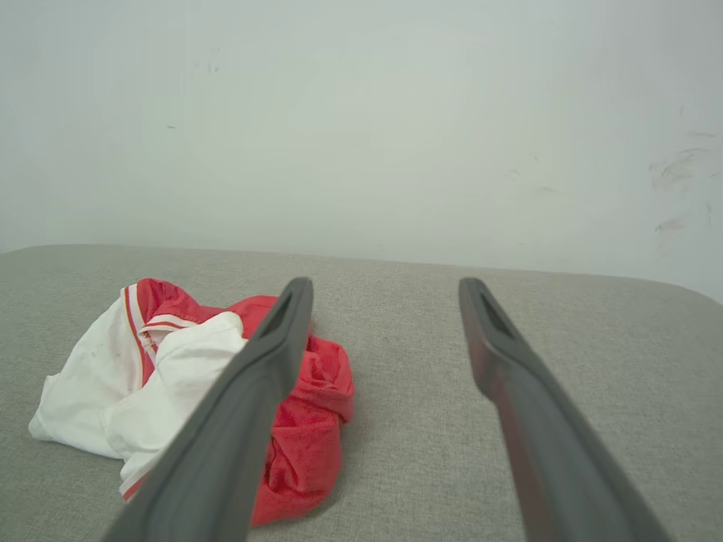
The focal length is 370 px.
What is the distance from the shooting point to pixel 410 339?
35.9 cm

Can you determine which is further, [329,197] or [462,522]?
[329,197]

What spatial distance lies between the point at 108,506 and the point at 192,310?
0.143 metres

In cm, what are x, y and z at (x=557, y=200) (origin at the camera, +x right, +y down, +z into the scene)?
(32.2, -11.6, 58.4)

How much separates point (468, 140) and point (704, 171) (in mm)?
363

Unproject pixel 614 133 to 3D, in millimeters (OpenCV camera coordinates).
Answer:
(378, -206, 521)

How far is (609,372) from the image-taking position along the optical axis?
0.316 m

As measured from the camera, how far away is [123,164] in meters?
0.722

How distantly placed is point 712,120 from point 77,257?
966 millimetres

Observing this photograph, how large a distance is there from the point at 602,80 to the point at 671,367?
1.333 ft

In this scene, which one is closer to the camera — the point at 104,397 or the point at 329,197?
the point at 104,397

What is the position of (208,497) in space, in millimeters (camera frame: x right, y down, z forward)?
(-24, 35, 57)

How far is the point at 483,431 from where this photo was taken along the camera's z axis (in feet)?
0.883

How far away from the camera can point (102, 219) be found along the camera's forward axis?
2.619 feet

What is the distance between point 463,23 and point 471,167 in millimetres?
203

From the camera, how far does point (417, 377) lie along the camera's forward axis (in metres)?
0.316

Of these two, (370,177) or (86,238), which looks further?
(86,238)

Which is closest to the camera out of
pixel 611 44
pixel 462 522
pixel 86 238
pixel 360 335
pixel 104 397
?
pixel 462 522

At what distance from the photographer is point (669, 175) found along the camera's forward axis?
52.9cm

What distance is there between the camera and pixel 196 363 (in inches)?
9.49

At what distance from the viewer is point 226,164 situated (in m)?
0.677

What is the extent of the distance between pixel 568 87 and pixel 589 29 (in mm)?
75

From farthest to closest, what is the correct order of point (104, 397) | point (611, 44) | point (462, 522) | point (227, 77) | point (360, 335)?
point (227, 77)
point (611, 44)
point (360, 335)
point (104, 397)
point (462, 522)
